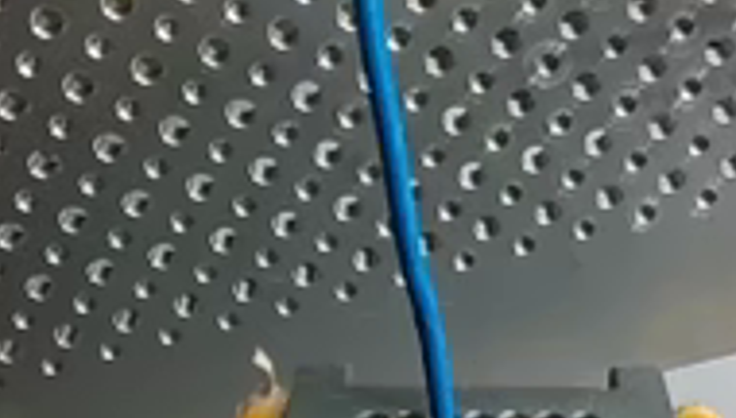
Input: Tell me if the spot at (56, 133) is nearer to the camera than 19 cm. Yes or no?
Output: No.
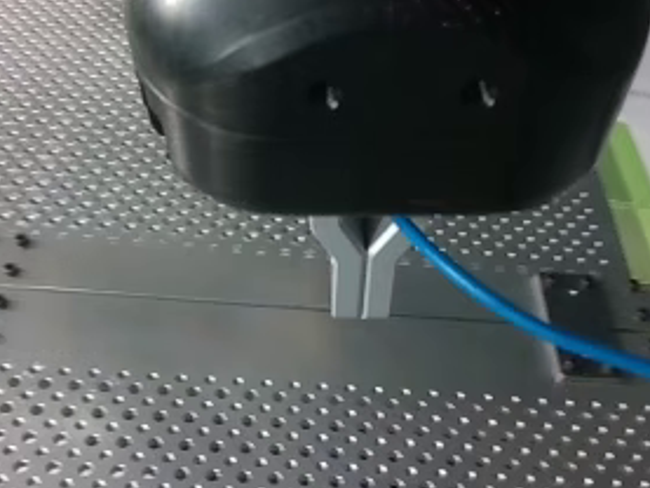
Input: Tell me if the spot at (64, 146) is nearer to the camera than 100 cm. Yes or no?
Output: Yes.
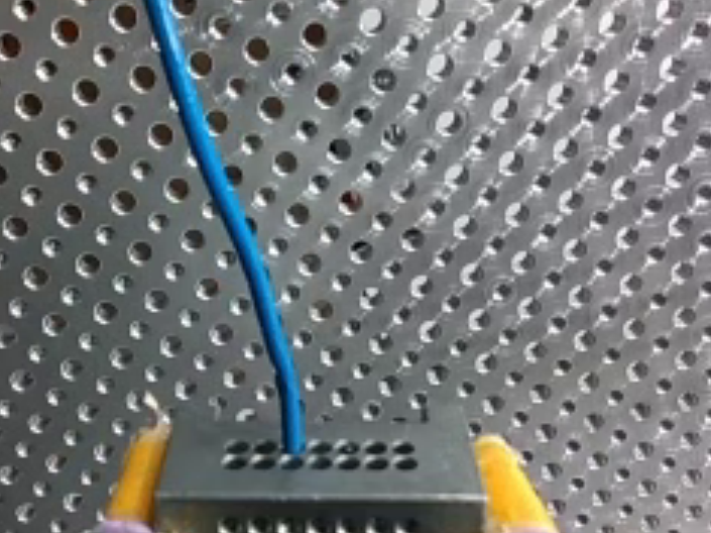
Input: Tell me if the spot at (406, 98) is nearer to the camera than 70 cm. Yes or no?
Output: Yes.
